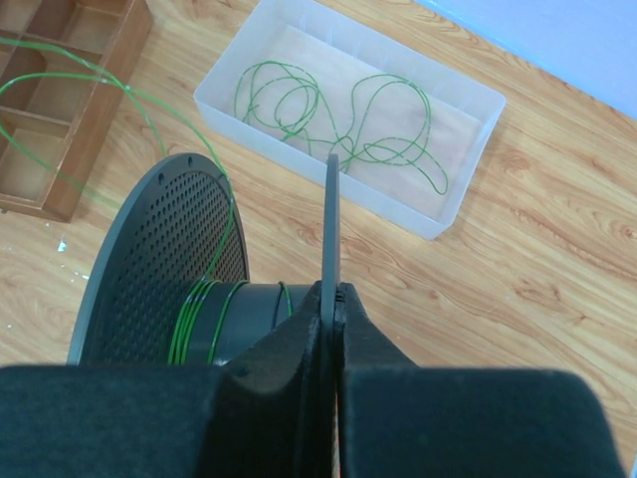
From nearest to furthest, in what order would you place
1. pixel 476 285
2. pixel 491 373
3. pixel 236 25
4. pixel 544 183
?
pixel 491 373 < pixel 476 285 < pixel 544 183 < pixel 236 25

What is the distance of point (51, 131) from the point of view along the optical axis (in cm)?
46.5

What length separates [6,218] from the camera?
45.8 centimetres

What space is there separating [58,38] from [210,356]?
50.2cm

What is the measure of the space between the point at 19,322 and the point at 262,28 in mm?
396

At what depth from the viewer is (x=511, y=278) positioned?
1.507 feet

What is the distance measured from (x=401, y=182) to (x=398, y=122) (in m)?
0.075

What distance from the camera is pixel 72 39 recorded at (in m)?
0.508

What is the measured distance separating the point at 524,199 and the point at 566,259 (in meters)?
0.083

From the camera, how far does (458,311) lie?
1.473ft

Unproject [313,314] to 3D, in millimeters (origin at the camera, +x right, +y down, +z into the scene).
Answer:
(-1, 19, 111)

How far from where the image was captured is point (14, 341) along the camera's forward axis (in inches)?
16.86

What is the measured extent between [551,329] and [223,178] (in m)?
0.402

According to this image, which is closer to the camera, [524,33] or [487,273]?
[487,273]

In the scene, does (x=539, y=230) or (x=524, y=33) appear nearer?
(x=539, y=230)

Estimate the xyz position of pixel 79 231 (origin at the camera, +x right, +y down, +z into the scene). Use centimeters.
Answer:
(-24.4, -0.8, 45.7)

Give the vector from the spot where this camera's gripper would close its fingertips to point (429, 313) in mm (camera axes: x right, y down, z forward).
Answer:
(112, 60, 298)

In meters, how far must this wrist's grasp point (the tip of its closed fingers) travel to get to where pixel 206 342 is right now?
0.057

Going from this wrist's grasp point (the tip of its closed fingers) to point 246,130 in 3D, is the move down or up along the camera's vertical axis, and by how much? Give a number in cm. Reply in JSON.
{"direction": "up", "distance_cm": 12.8}

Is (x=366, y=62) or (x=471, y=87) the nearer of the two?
(x=471, y=87)

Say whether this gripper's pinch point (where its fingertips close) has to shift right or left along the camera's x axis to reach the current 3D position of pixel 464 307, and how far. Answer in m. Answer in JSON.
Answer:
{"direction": "right", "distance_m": 0.151}

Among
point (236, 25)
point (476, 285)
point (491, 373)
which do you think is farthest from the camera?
point (236, 25)

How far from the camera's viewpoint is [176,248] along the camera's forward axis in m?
0.167

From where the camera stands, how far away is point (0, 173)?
0.466 meters

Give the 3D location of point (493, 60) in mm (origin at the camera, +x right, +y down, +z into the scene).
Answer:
(225, -230, 529)

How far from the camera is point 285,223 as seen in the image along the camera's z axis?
46.7 centimetres

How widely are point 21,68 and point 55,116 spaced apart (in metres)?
0.053
